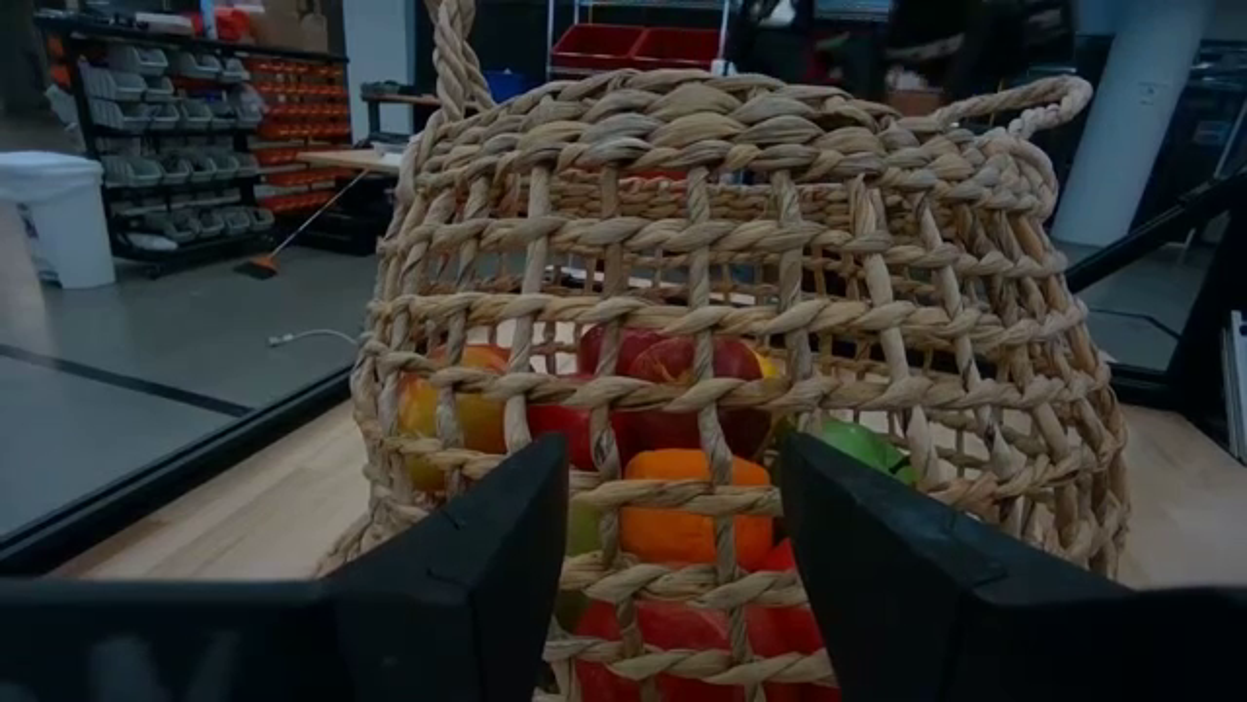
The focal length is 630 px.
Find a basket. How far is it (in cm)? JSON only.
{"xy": [871, 262], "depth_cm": 15.4}
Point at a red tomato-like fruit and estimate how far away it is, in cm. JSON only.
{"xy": [665, 429], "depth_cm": 15.4}
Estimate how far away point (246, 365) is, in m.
2.608
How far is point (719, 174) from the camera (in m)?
0.162
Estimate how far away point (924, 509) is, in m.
0.076
